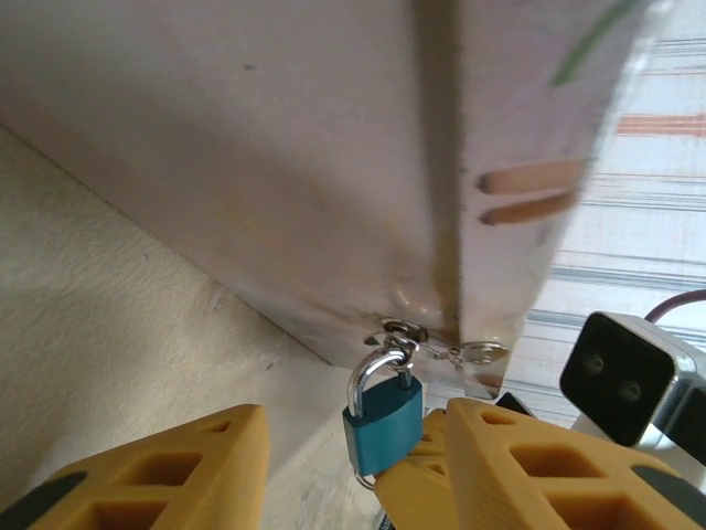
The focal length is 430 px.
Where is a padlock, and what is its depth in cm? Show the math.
Position in the image: (383, 414)
Edge pixels: (343, 417), (422, 404)
Span in pixels = sqrt((422 - 343)^2 + (417 - 404)^2) = 80 px
Actual span ≈ 2.4 cm
Distance = focal length * actual span / span in pixels = 430 * 2.4 / 80 = 12.9 cm
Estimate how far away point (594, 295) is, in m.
0.645
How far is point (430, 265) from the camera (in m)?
0.072
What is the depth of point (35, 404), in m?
0.080
